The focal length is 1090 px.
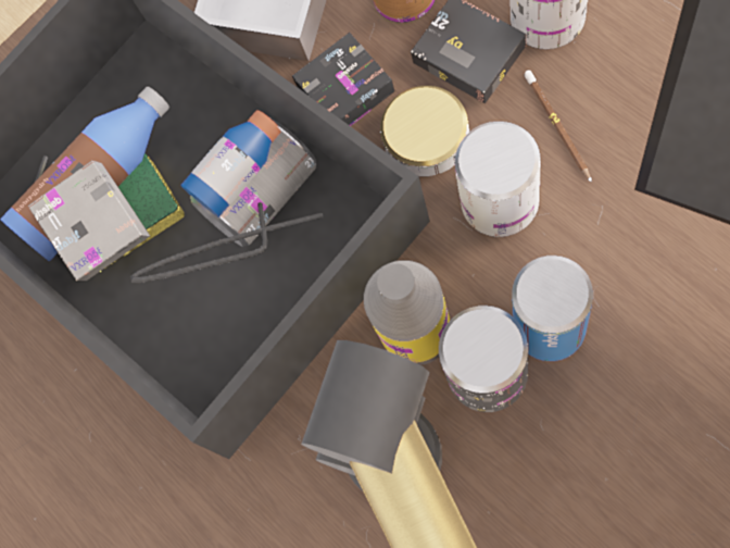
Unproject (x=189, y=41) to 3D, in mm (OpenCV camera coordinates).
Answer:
(-179, -237, 1109)

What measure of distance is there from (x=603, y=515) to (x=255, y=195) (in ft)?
1.408

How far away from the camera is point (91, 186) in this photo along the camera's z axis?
0.993 m

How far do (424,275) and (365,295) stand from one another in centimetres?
5.4

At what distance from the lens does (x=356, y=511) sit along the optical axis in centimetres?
99.8

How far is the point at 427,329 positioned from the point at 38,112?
0.493 m

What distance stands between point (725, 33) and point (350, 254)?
0.393 m

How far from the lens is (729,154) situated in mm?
784

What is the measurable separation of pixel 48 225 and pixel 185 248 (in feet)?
0.486

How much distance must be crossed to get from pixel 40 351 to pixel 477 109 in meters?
0.501

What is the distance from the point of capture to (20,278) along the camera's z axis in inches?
38.57

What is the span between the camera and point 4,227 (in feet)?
3.701

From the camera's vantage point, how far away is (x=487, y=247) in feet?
3.449

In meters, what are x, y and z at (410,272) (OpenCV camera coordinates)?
(0.036, -0.001, 0.875)

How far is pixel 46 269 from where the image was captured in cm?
110.8

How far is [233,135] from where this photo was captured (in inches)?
38.85

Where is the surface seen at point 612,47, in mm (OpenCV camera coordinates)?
(246, -225, 1091)

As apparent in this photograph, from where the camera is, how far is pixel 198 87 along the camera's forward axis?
1.142m
